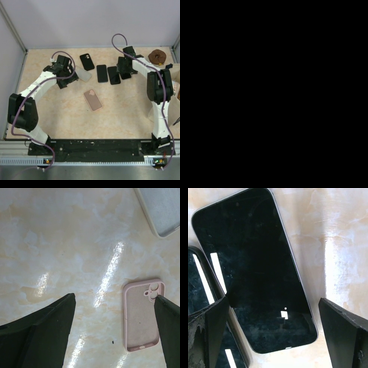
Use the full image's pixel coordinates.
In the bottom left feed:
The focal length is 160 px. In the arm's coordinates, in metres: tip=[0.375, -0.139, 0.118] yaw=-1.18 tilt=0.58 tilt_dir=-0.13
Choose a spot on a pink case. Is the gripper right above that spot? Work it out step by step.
Pink case: at (141, 315)
Going straight down, the gripper lands at: (91, 266)
Offset right in the picture ≈ 0.090 m
Offset up in the picture ≈ -0.105 m
Picture right, in the arm's axes = (cos(yaw), sin(yaw)) = (cos(-1.18), sin(-1.18)) = (0.381, -0.925)
Picture up, in the arm's axes = (-sin(yaw), cos(yaw)) = (0.925, 0.381)
Move = offset right × picture right + offset up × picture up = 0.090 × (0.381, -0.925) + (-0.105) × (0.925, 0.381) = (-0.063, -0.123) m
Target = tip + move = (0.375, -0.139) + (-0.063, -0.123) = (0.312, -0.262) m
Length of the move = √((-0.063)² + (-0.123)²) = 0.138 m
Lined up (within 0.02 m)? 0.138 ≥ 0.02, so no
